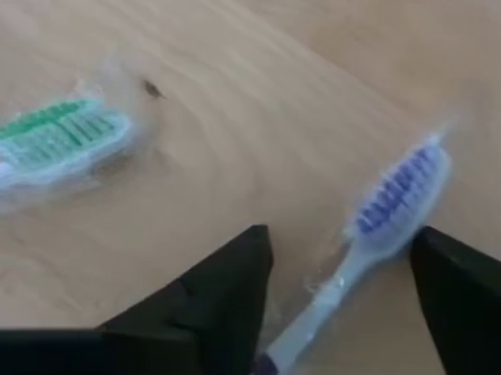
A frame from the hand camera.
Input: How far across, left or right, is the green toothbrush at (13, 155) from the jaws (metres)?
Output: Left by 0.073 metres
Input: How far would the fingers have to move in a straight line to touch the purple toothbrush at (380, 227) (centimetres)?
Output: 1.6 centimetres
